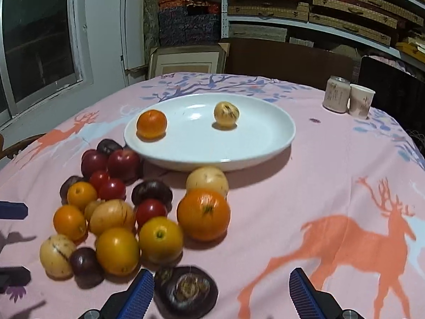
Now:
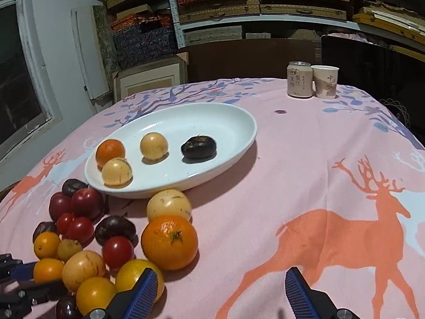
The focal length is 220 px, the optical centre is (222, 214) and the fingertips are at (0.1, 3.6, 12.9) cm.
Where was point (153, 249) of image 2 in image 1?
[185, 217]
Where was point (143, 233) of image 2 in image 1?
[181, 201]
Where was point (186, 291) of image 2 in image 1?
[213, 262]
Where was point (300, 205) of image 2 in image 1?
[324, 208]
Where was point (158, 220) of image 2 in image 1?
[197, 192]
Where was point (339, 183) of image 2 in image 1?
[361, 196]
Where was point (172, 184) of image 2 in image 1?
[211, 163]
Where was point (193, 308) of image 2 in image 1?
[219, 278]
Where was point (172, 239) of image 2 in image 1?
[204, 212]
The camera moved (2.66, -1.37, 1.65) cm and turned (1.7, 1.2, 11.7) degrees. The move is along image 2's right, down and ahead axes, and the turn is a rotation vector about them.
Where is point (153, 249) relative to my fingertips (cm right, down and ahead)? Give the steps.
In image 1: (185, 217)
Lens distortion: too large to triangulate
Depth ≈ 15.6 cm
Right of the camera ≈ -5.1 cm
Down from the camera ≈ 2.6 cm
Offset = (right, down, depth) − fingertips = (-5.1, 2.6, 15.6) − (0.1, 3.6, 12.9) = (-5.2, -1.0, 2.7) cm
Is that point where the fingertips would close? no
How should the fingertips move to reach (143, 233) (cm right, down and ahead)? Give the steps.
In image 1: (181, 201)
Lens distortion: too large to triangulate
Depth ≈ 16.7 cm
Right of the camera ≈ -6.3 cm
Down from the camera ≈ 1.6 cm
Offset = (right, down, depth) − fingertips = (-6.3, 1.6, 16.7) − (0.1, 3.6, 12.9) = (-6.4, -2.0, 3.8) cm
Is that point where the fingertips would close? no
